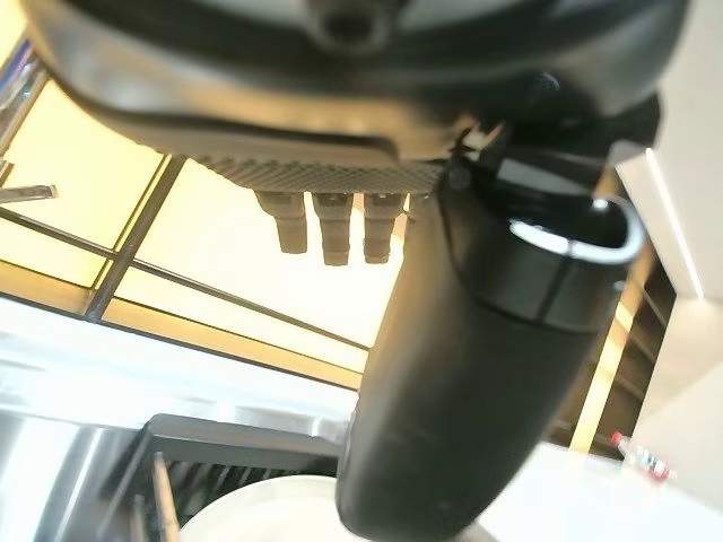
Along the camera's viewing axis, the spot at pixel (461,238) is 5.4 centimetres out.
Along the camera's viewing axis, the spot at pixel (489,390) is 6.2 centimetres out.
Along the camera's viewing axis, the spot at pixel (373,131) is 5.0 centimetres out.
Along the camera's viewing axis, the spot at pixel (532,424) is 6.6 centimetres out.
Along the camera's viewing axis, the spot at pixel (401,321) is 6.9 centimetres out.
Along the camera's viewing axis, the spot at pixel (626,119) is 4.6 centimetres out.
